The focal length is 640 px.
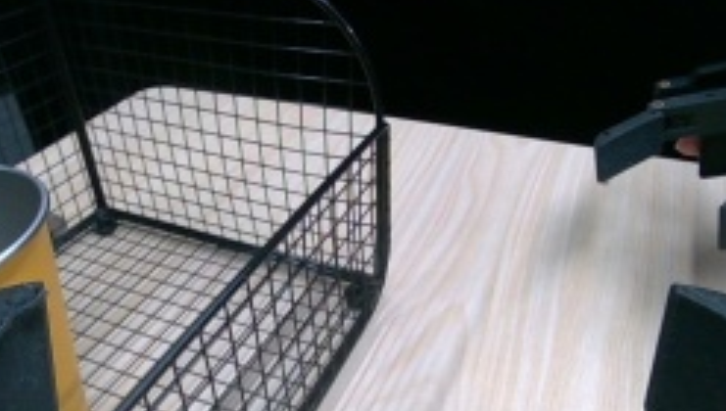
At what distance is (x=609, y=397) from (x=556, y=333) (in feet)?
0.146

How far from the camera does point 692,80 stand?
36.2cm

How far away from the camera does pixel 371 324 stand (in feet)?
1.096

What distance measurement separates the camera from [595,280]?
1.198 ft

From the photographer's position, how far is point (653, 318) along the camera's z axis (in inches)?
13.35

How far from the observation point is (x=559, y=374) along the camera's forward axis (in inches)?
12.00

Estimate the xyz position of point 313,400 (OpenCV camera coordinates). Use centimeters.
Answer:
(-2.3, 8.8, 28.1)

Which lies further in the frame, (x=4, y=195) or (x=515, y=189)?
(x=515, y=189)

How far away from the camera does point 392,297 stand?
353 millimetres

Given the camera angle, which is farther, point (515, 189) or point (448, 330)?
point (515, 189)

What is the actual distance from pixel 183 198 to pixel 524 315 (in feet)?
0.796

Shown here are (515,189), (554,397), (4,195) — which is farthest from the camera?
(515,189)

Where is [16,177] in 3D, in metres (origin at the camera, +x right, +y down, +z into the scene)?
(-0.126, -0.011, 0.222)

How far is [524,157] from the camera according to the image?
1.613ft

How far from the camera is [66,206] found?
0.432 meters

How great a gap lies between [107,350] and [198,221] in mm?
127

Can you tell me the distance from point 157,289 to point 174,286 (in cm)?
1.0

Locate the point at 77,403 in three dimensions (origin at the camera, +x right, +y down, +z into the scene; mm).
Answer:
(-114, 79, 238)

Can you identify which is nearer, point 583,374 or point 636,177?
point 583,374

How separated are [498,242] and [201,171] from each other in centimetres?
20.3

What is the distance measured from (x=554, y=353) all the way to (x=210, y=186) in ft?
0.866

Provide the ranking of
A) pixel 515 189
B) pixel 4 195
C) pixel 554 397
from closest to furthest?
pixel 4 195 → pixel 554 397 → pixel 515 189

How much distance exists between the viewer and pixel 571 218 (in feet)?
1.376
